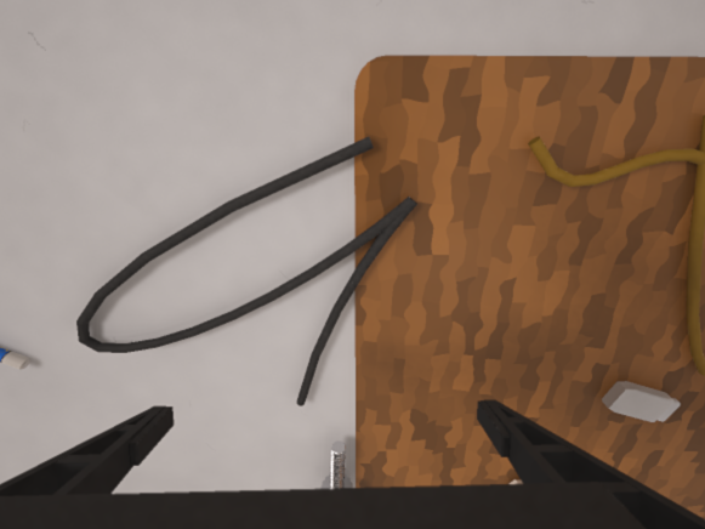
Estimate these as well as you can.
The range from the camera to the plug located at column 640, row 402 is 21.5 cm.
The bolt located at column 337, row 468 sits 23.2 cm from the camera.
The straight-line distance between the plug located at column 640, row 402 and point column 238, row 98 is 29.5 cm.
The depth of point column 89, row 34 is 13.8 cm.
The estimated distance from point column 79, row 86 to the bolt located at column 337, row 468 is 25.6 cm.
Measured in 3D, the distance from point column 89, row 34 to point column 596, row 78 is 21.4 cm.
Point column 79, row 86 is at a depth of 14.7 cm.
